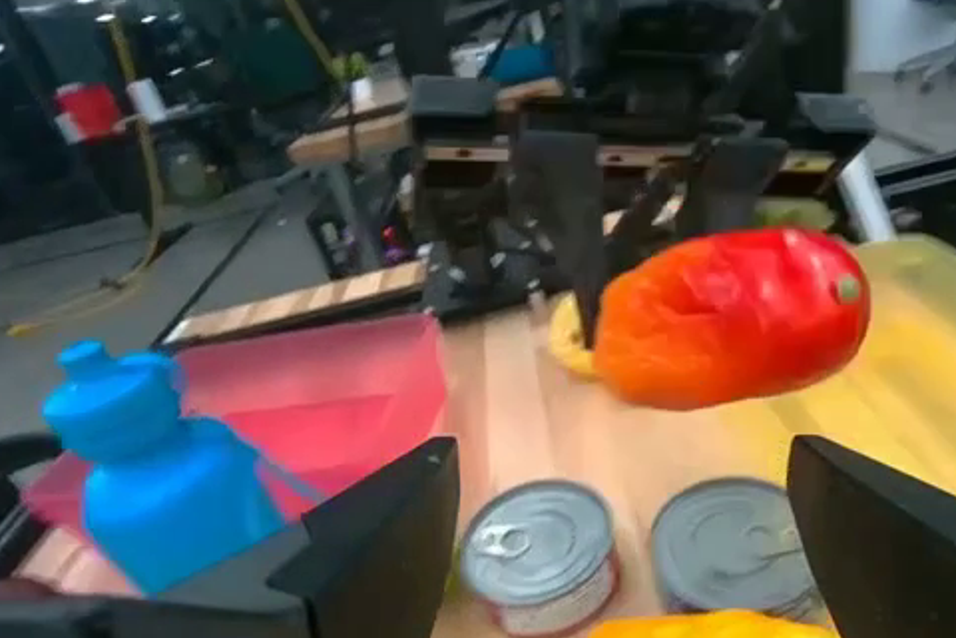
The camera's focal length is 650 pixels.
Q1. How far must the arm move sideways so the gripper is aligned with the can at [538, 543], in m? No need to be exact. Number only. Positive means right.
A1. -0.03

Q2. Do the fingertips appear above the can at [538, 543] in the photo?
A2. yes

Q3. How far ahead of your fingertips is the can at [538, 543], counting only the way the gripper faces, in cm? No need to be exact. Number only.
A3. 19

